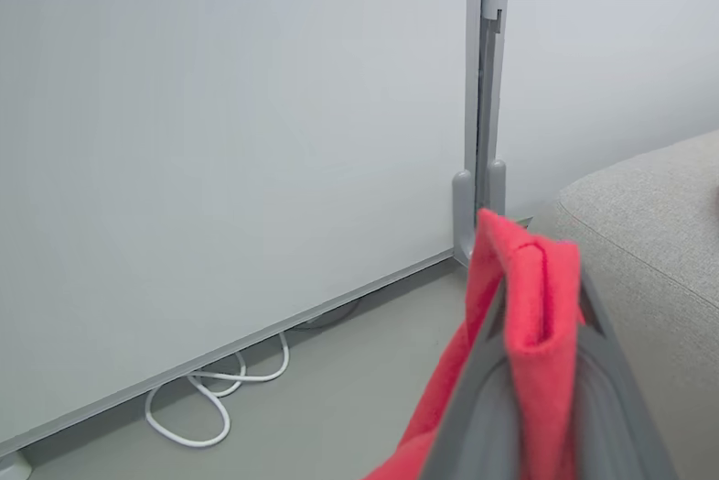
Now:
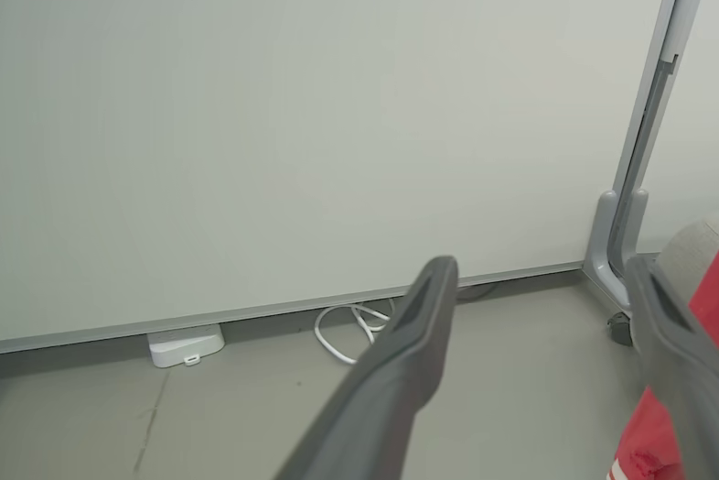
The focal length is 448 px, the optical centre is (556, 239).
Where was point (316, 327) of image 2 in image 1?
[148, 413]
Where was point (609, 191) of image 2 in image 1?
[462, 172]
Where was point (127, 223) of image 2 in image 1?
out of view
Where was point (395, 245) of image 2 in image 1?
[214, 296]
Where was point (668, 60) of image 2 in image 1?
[491, 17]
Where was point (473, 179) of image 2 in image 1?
[291, 198]
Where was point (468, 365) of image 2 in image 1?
[346, 403]
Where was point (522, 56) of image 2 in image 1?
[309, 42]
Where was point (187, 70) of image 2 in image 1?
out of view
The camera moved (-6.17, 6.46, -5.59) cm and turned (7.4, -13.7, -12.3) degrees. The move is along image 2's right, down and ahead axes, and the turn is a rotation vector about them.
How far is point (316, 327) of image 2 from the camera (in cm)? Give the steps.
In image 1: (148, 413)
Lens distortion: too large to triangulate
Depth by eye ≈ 75.3 cm
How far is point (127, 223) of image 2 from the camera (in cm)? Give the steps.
In image 1: out of view, so can't triangulate
Depth by eye ≈ 53.7 cm
